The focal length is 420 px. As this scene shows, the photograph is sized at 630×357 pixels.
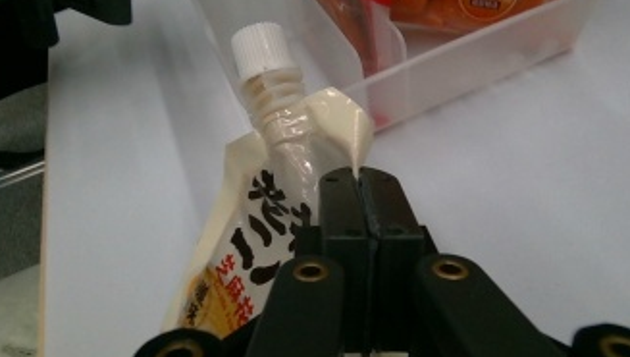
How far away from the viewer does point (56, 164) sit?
28.2 cm

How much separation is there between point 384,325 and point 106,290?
7.38 inches

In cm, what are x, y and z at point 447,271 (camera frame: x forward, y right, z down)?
(7.4, 2.4, 1.6)

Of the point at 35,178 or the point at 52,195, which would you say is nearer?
the point at 52,195

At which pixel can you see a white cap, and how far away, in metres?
(257, 43), 0.153 metres

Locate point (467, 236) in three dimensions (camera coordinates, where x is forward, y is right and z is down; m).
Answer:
(0.206, 0.075, 0.029)

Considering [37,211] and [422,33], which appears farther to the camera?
[37,211]

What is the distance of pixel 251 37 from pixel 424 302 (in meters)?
0.12

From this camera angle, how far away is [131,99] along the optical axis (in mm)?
311

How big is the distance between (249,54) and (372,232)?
0.317 ft

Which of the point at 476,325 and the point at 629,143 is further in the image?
the point at 629,143

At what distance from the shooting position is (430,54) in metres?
0.21

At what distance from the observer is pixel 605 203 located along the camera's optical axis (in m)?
0.20

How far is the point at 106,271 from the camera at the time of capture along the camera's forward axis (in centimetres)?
22.8

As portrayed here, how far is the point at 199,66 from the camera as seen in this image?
0.32 meters

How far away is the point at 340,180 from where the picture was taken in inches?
4.54

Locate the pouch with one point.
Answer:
(245,232)

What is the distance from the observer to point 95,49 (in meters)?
0.36

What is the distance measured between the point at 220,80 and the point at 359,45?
5.00 inches
